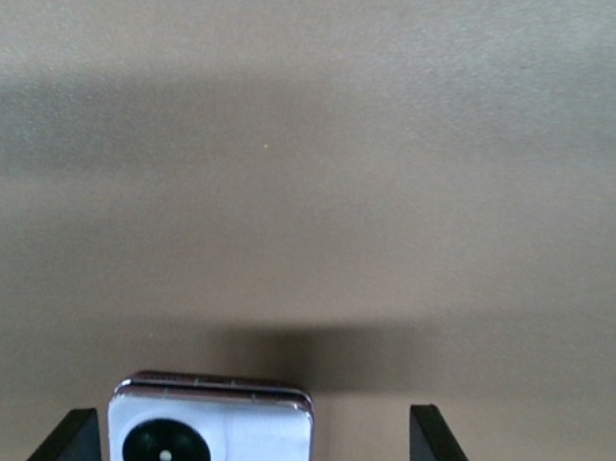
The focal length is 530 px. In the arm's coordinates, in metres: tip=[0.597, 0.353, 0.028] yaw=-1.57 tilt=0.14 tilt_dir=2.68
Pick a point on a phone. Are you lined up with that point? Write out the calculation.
Phone: pixel (212, 460)
Going straight down, the gripper lands at: (264, 367)
Offset right in the picture ~ -0.018 m
Offset up in the picture ~ -0.027 m
Picture right, in the arm's axes = (cos(yaw), sin(yaw)) = (cos(-1.57), sin(-1.57)) = (0.001, -1.000)
Picture up, in the arm's axes = (-sin(yaw), cos(yaw)) = (1.000, 0.001)
Move = offset right * picture right + offset up * picture up = -0.018 * (0.001, -1.000) + (-0.027) * (1.000, 0.001) = (-0.027, 0.018) m
Goal = tip + move = (0.597, 0.353) + (-0.027, 0.018) = (0.570, 0.371) m
Length of the move = sqrt((-0.027)**2 + 0.018**2) = 0.032 m
Lined up (within 0.02 m)? 0.032 >= 0.02, so no
